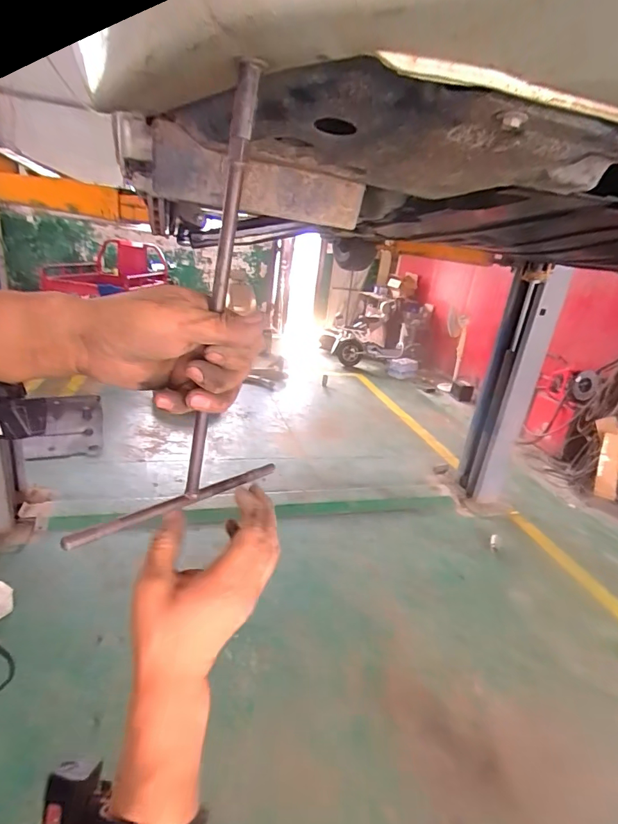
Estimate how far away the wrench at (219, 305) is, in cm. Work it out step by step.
Opposite edges: (259, 64), (80, 547)
True size parallel to the image plane: about 35.9 cm
Apparent size = sqrt((259 - 80)^2 + (547 - 64)^2) = 515 px
Focal length: about 430 px
Depth = focal length * true size / apparent size = 430 * 35.9 / 515 = 30.0 cm
